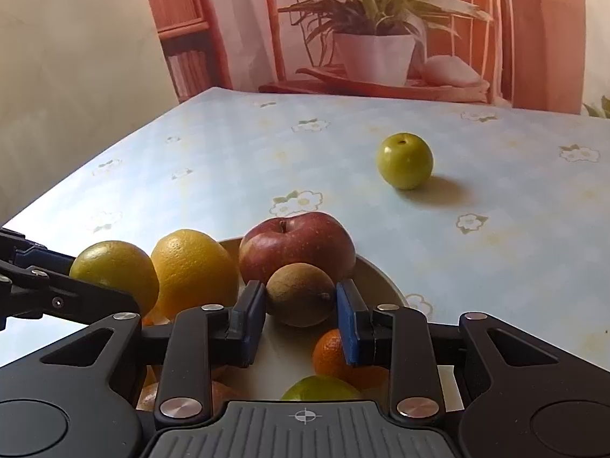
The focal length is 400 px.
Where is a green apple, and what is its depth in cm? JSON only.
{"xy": [404, 157], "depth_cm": 31.4}
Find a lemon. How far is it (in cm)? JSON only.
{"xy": [117, 265], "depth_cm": 18.3}
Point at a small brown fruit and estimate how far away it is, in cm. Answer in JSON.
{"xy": [299, 291], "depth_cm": 13.8}
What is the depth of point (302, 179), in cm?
38.2
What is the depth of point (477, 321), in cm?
8.7
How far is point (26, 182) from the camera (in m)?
1.005
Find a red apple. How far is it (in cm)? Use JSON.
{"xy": [311, 238], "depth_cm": 20.5}
